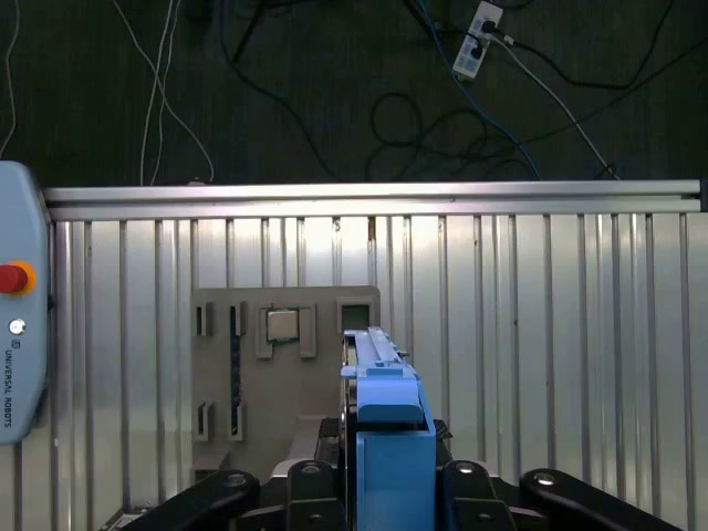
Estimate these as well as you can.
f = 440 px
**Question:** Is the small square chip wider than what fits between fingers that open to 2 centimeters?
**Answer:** Yep.

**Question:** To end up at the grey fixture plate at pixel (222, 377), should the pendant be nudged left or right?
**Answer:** Right.

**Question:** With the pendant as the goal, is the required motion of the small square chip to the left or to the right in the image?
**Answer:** Left.

